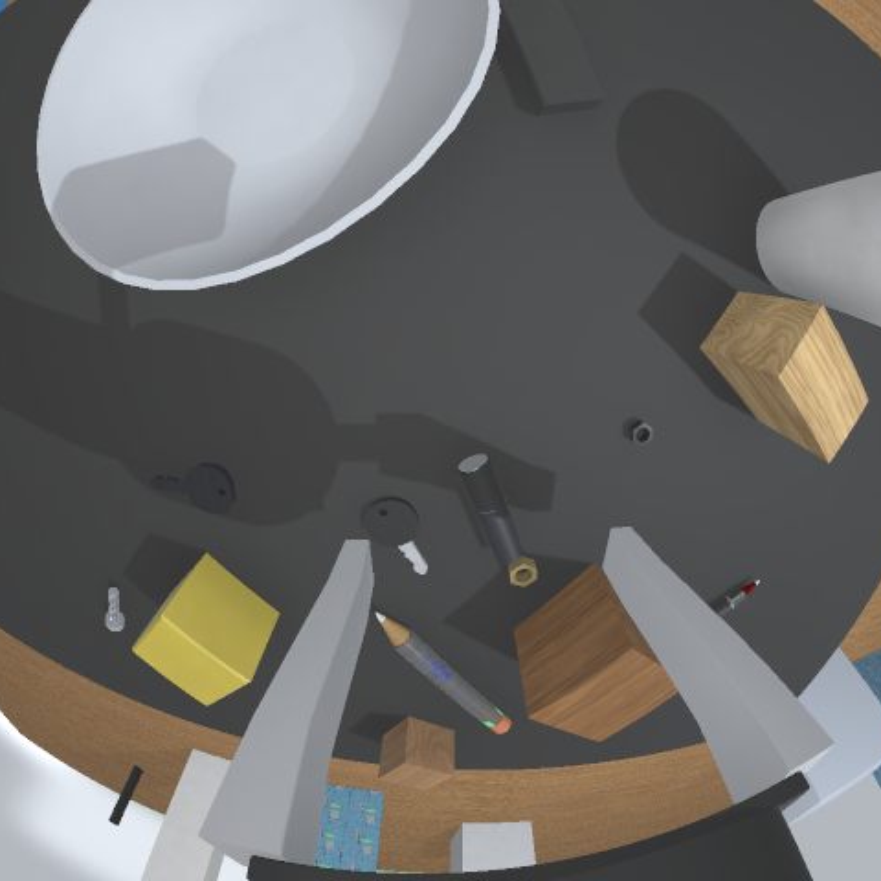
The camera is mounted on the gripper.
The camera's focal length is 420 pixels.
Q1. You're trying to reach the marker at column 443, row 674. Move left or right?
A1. left

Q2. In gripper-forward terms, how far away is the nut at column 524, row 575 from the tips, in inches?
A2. about 1.4 inches

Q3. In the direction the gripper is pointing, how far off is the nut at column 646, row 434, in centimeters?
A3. about 3.1 centimeters

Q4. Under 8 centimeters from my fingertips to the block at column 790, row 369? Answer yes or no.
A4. no

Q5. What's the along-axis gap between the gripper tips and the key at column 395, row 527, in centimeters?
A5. about 3.6 centimeters

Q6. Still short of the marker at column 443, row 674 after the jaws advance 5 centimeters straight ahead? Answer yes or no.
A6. no

